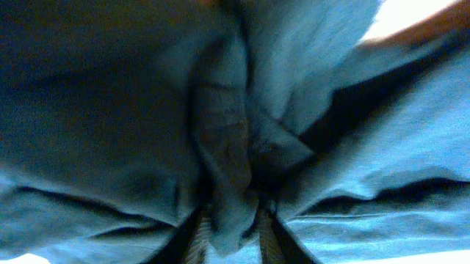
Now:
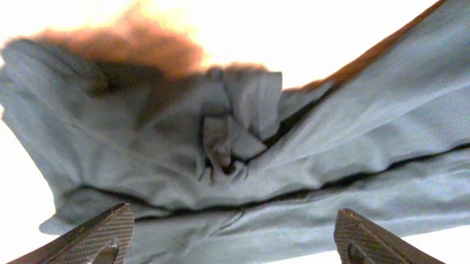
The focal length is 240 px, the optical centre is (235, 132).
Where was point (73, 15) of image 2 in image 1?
out of view
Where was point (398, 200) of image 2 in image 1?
out of view
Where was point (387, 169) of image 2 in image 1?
out of view
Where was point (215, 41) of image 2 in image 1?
out of view
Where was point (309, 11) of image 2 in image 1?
out of view
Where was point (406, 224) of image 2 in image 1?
out of view
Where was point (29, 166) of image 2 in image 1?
out of view
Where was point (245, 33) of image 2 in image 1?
out of view
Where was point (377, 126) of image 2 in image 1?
out of view
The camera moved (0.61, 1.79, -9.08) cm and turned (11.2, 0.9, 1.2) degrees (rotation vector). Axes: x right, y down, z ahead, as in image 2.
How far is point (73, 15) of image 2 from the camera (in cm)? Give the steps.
In image 1: out of view, so can't triangulate
Depth by eye ≈ 16.9 cm
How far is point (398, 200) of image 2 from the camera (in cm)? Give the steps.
In image 1: out of view, so can't triangulate
Depth by eye ≈ 26.7 cm
